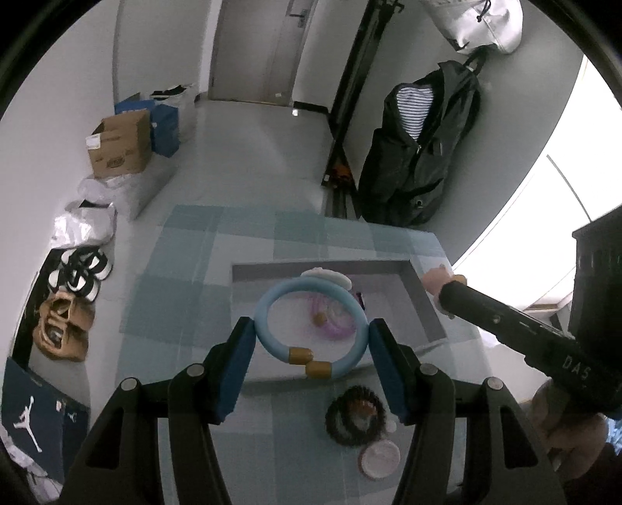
What's the distance from my viewpoint to pixel x=304, y=244 in centimetres? Roughly is fine.
The camera is 30 centimeters from pixel x=304, y=244.

Check if pixel x=376, y=313 is closer to camera than pixel x=254, y=157. Write 1 for yes and 0 for no.
1

Tell me if pixel x=264, y=190 is farther away than pixel x=247, y=144. Write 1 for yes and 0 for no.
0

Is pixel x=426, y=194 or is pixel x=198, y=150 the farther one from the camera?
Pixel x=198, y=150 is further away.

What distance separates pixel x=376, y=313 from pixel x=198, y=150 in centimetres? Roughly is fine.
Best guess: 135 centimeters.

what is distance between pixel x=247, y=144 and pixel x=254, y=157
(Unit: centimetres) Roughly is fine.
Roughly 18 centimeters in a straight line.

distance pixel x=264, y=190 and pixel x=304, y=244
(Unit: centimetres) Roughly is fine.
Roughly 82 centimeters.

